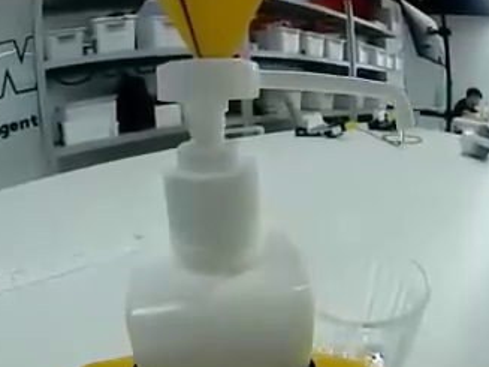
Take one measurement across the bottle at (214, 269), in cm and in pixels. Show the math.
Physical size ~ 5.1 cm
Endpoints: (136, 269), (304, 269)
Size in the image = 304 - 136 = 168 px
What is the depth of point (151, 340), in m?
0.08
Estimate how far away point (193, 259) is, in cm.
9.1
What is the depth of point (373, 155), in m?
0.84
